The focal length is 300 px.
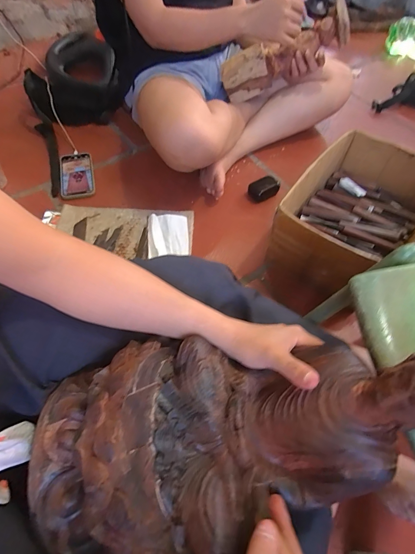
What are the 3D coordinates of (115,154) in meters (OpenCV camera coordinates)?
(-0.252, -0.335, 0.867)

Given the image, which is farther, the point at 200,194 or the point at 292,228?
the point at 200,194

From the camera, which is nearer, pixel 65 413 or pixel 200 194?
pixel 65 413

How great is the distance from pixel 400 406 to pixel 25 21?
5.192 feet

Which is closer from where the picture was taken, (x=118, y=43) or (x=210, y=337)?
(x=210, y=337)

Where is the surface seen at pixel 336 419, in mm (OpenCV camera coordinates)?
(110, 122, 248)

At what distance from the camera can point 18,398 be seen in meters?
0.33

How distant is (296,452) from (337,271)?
34.9 cm

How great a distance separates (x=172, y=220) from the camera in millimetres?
699

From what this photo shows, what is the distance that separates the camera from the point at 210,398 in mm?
293

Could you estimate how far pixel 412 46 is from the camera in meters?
1.19

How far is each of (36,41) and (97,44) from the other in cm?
35.0

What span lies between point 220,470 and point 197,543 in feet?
0.18

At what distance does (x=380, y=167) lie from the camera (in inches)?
27.05

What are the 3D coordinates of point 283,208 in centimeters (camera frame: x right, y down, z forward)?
(13.4, -11.8, 53.8)

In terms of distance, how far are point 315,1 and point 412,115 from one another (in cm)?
71.7

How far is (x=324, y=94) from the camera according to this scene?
816mm

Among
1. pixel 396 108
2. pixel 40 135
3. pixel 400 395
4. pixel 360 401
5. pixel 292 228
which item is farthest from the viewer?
pixel 396 108

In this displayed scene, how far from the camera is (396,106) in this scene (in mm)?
990

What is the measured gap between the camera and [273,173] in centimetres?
80.7

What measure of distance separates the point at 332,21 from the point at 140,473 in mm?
923

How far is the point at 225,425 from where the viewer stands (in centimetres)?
28.5

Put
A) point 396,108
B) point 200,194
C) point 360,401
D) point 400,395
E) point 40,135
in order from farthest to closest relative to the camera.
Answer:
1. point 396,108
2. point 40,135
3. point 200,194
4. point 360,401
5. point 400,395
